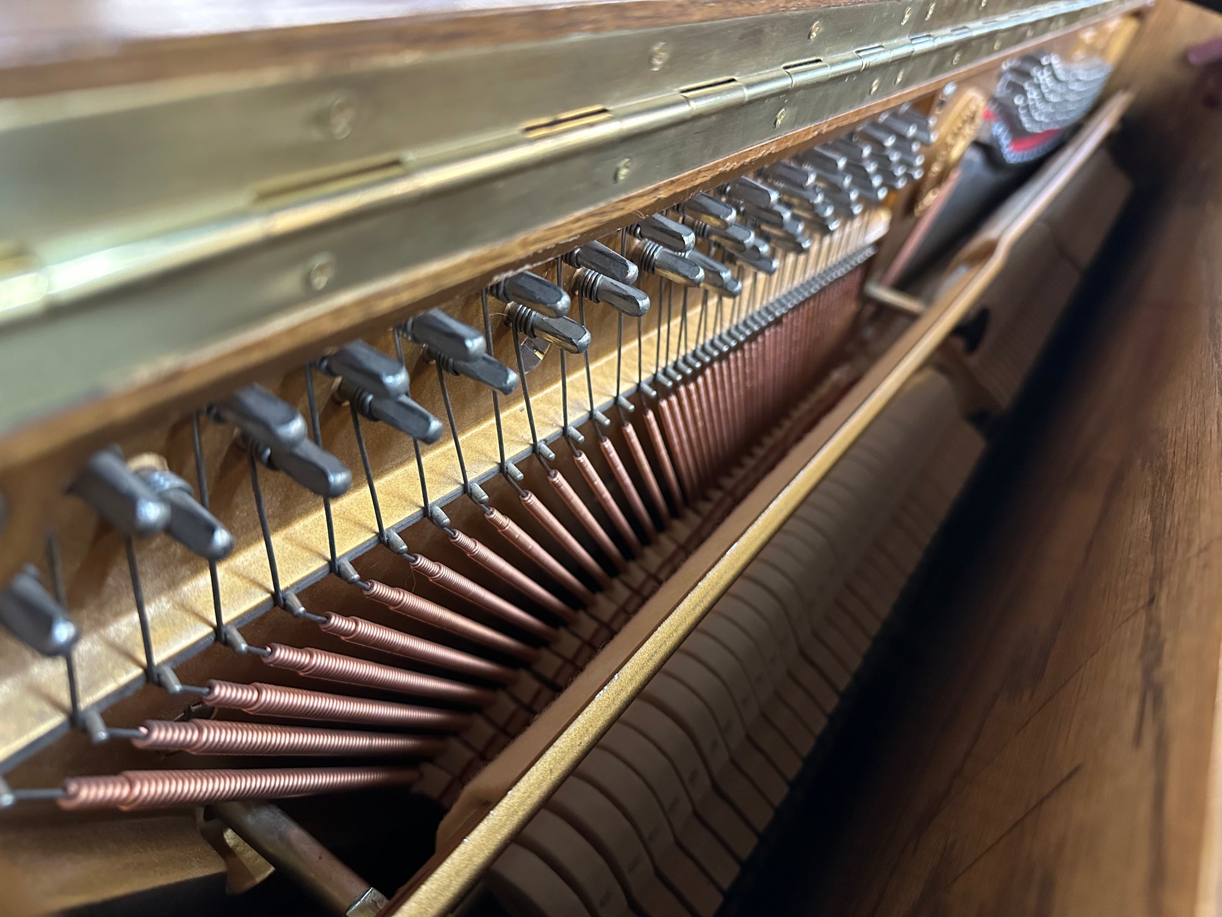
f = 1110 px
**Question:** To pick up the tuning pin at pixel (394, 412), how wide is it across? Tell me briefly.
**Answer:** Around 0.8 centimetres, I'd say.

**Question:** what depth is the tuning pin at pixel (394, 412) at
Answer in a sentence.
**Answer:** It's 25.6 centimetres away.

